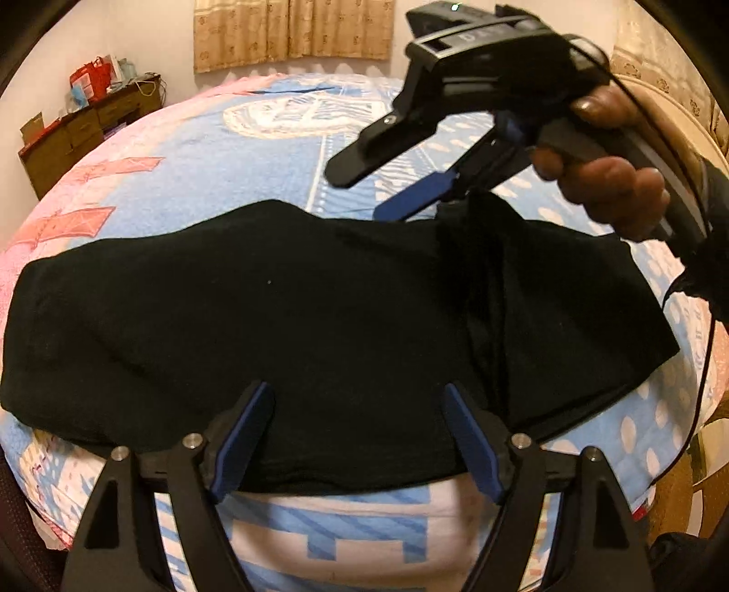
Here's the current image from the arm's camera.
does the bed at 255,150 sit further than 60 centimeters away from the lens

No

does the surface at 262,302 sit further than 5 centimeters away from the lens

Yes

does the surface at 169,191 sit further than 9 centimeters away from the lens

Yes

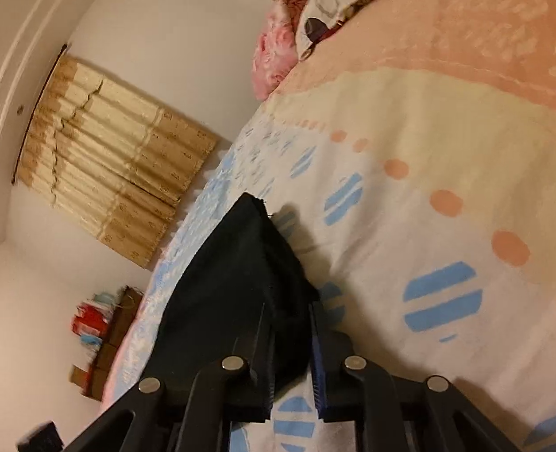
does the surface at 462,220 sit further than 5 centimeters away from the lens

Yes

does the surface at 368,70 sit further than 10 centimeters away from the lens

Yes

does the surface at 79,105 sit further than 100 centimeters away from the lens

Yes

